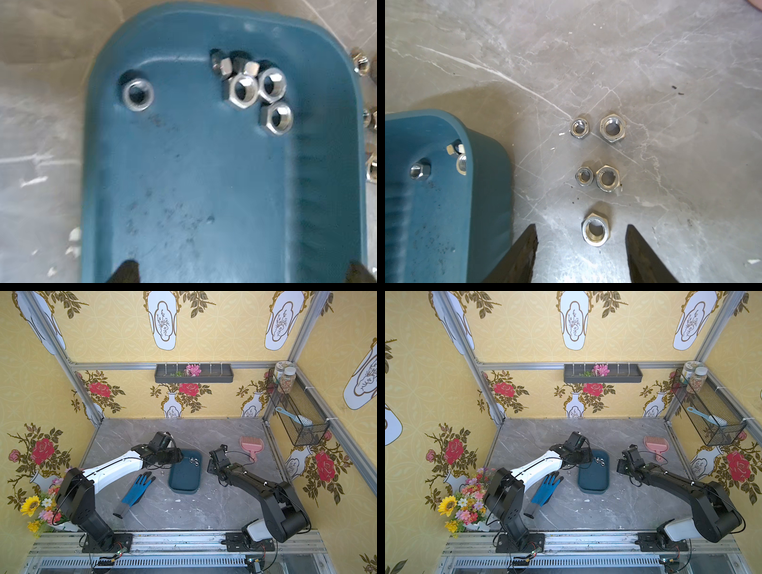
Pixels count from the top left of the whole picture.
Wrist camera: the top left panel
Input: What's the z-distance of the box floor at (197, 216) from the camera? No need to be exact.
Output: About 23 cm.
Input: Estimate, in the real 3D scene, the distance from the box floor at (197, 216) to point (345, 138). No need to be exact.
Output: Just about 11 cm.
Input: distance from camera to point (227, 248)? No need to be exact.
Output: 24 cm from the camera.
Input: Quick one: depth of point (375, 153)? No need to be exact.
Output: Looks like 29 cm.
Input: What's the spatial distance between point (242, 118) and point (375, 153)? No need to be exact.
Output: About 15 cm apart.
Input: Which one's nearer, point (277, 119) or point (345, 138)?
Output: Should be point (345, 138).
